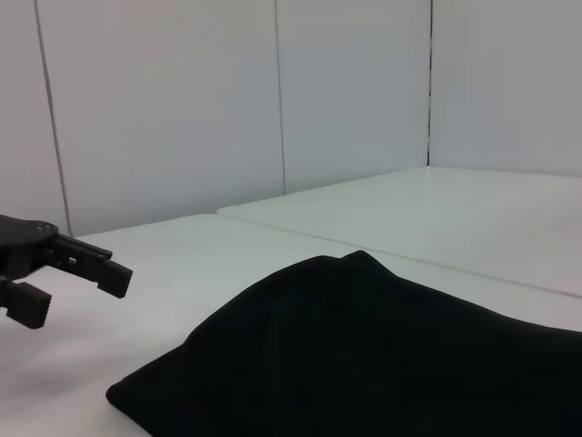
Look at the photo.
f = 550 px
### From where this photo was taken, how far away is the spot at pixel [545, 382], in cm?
33

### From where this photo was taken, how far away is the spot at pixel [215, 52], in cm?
89

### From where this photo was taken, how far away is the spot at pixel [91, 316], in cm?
47

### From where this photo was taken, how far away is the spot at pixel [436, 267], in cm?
57

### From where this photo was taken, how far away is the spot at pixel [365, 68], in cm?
109

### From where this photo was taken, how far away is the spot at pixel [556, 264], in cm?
55

